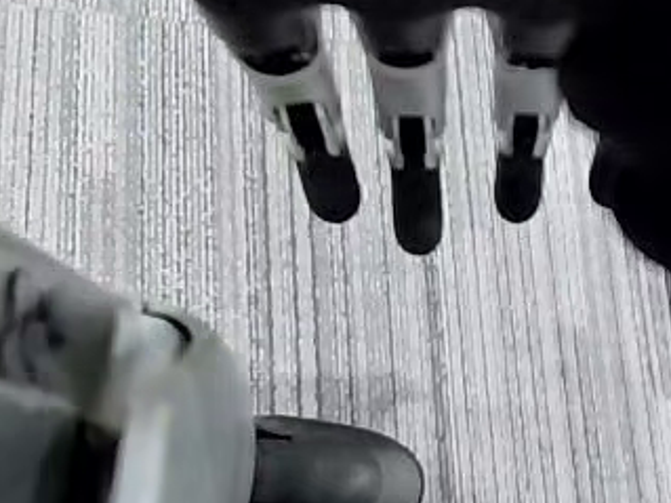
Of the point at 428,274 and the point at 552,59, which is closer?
the point at 552,59

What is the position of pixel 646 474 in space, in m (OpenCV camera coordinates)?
(0.203, 0.145, 0.373)

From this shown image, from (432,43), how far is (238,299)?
0.290m

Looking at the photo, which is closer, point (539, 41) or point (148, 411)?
point (148, 411)

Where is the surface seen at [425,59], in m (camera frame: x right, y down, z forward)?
(0.018, -0.037, 0.131)

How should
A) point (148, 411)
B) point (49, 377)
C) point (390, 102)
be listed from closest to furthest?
point (148, 411) < point (49, 377) < point (390, 102)

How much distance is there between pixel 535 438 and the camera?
378mm

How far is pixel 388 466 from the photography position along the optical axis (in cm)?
34.7

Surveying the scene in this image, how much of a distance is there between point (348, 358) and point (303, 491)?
3.51 inches

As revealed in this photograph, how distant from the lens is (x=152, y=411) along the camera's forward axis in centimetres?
7.6

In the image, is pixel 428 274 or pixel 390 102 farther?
pixel 428 274

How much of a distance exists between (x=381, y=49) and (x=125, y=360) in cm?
6.9

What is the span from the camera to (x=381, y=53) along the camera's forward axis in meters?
0.126

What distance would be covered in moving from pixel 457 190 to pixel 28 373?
1.195 feet

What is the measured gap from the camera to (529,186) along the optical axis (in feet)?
0.564

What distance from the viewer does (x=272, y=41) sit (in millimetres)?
120

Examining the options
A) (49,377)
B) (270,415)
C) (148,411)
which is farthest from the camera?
(270,415)

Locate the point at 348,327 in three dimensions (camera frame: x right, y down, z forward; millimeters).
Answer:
(8, 46, 396)

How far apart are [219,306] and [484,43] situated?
0.267 m

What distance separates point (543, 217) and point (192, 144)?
9.08 inches

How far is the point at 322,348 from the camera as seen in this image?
15.35 inches

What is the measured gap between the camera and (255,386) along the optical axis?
377 millimetres

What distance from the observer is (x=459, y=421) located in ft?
1.244
